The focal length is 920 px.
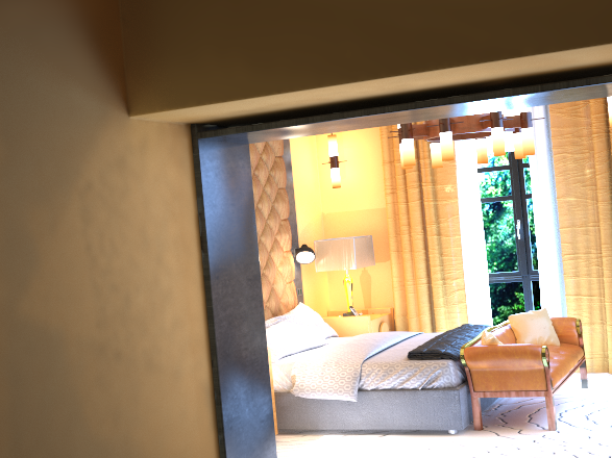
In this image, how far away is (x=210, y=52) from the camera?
4.48 m

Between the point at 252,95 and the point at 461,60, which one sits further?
the point at 252,95

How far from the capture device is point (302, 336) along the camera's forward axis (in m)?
7.71

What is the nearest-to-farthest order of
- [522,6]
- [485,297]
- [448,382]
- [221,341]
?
[522,6]
[221,341]
[448,382]
[485,297]

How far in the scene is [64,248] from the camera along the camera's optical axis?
418cm

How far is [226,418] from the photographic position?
17.1 ft

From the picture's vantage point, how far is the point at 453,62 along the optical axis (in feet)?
13.0

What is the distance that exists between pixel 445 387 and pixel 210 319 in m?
2.10

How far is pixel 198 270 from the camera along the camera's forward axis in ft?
16.9

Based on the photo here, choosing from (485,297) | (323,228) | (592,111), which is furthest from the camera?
(323,228)

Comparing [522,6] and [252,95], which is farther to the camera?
[252,95]

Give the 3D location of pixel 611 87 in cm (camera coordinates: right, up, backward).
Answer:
(148, 68, -438)

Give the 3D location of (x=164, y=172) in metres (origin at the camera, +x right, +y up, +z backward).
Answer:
(-0.74, 0.30, -4.93)

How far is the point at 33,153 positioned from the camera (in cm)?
406

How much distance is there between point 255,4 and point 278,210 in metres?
4.25

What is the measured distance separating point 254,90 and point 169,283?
1170 mm

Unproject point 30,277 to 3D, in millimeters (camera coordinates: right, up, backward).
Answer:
(-1158, -204, -3986)

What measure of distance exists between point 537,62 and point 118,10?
2097 millimetres

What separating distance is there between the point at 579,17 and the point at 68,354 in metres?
2.63

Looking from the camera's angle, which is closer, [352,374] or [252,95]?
[252,95]

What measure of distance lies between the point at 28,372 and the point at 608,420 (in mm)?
4218

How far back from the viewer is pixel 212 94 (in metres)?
4.48

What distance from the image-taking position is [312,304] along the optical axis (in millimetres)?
9164
